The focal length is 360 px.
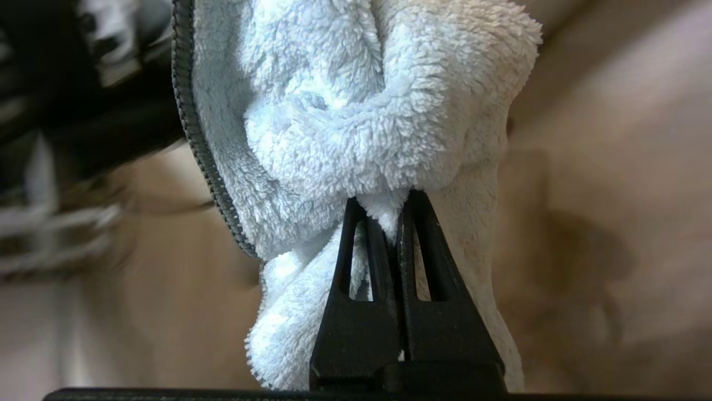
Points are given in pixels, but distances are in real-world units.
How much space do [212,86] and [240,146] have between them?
0.02 meters

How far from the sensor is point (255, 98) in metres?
0.10

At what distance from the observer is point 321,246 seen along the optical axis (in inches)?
4.48

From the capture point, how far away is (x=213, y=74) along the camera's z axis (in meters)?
0.09

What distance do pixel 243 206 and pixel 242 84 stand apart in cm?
3.3

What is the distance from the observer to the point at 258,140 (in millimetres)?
97

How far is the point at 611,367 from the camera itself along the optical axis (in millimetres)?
365

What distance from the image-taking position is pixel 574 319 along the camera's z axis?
1.343ft

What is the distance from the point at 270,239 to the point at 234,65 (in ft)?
0.16

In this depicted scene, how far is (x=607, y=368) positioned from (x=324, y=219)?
0.40 metres

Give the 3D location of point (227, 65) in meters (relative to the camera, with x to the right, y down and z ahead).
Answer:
(-0.034, -0.036, 0.093)

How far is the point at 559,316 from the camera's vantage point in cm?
40.9

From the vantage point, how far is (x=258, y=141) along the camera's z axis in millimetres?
97

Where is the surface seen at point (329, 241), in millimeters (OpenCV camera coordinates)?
(-9, 12, 112)

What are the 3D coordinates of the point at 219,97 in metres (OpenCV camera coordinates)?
(-0.037, -0.028, 0.095)

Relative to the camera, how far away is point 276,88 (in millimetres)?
95
